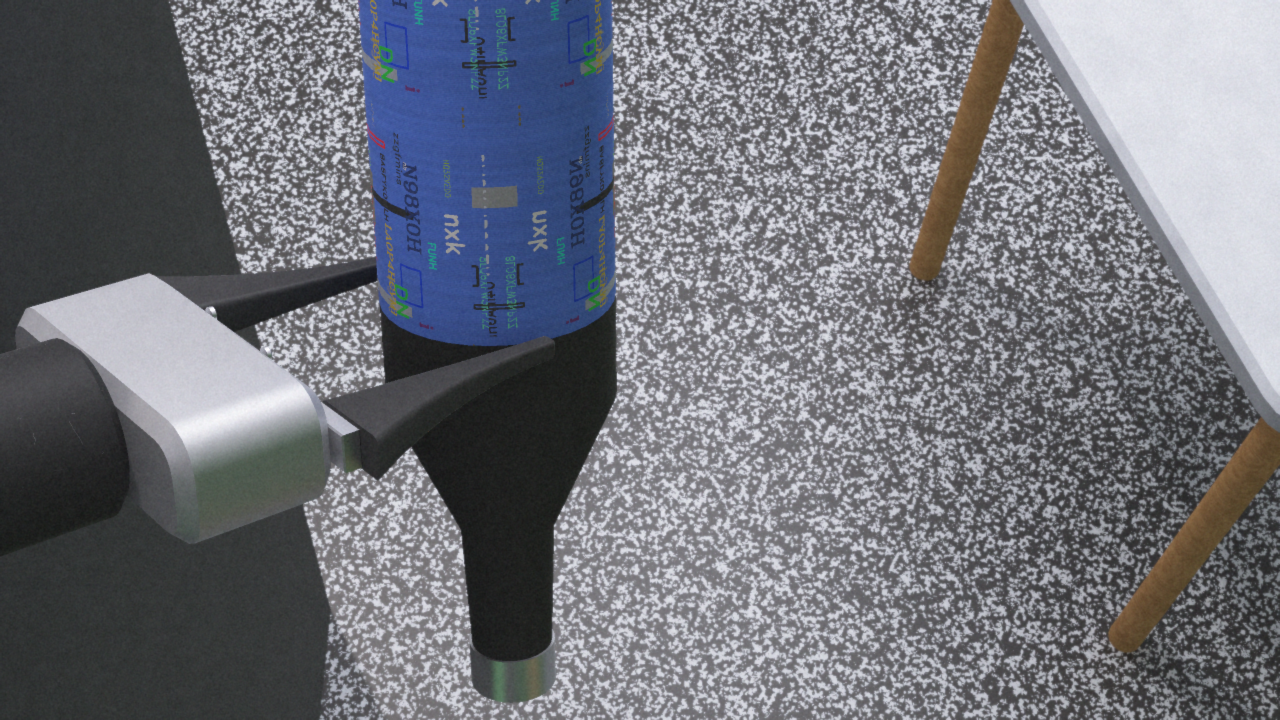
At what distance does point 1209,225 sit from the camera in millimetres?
1395

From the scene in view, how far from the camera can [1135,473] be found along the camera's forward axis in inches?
71.58

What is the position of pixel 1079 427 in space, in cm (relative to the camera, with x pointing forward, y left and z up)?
(183.6, -38.5, -5.9)

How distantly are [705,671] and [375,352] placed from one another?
40.7cm

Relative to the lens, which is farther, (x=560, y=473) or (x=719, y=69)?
(x=719, y=69)

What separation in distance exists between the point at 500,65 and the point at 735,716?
3.847 ft

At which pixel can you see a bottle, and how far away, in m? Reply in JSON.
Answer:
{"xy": [498, 276], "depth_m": 0.631}

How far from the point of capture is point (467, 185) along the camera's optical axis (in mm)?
618

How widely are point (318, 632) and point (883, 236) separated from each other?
2.080 feet

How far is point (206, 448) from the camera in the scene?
22.06 inches

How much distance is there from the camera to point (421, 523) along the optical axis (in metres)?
1.770

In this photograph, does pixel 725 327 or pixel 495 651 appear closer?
pixel 495 651

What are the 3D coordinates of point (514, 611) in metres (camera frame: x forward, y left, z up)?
(0.714, 0.043, -0.086)

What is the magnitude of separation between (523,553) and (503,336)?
0.096 meters

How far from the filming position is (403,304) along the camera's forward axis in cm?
64.8

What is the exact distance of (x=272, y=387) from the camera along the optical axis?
57.9 centimetres

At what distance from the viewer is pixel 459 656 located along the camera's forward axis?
171.9 cm

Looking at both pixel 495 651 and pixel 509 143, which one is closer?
pixel 509 143
